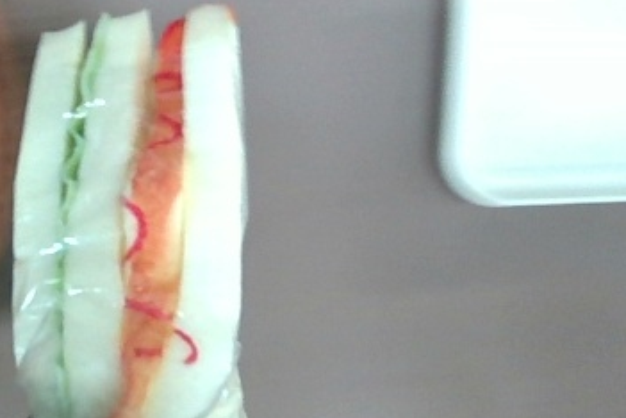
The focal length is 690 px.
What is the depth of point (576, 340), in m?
0.40
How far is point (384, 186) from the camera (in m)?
0.38
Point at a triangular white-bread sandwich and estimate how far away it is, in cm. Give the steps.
Pixel: (127, 259)
Endpoints: (15, 273), (239, 273)
Span in the image = 239 - 15 = 224 px
Physical span ≈ 4.5 cm
Depth = focal length * physical span / span in the image = 690 * 4.5 / 224 = 13.9 cm
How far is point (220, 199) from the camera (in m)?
0.14
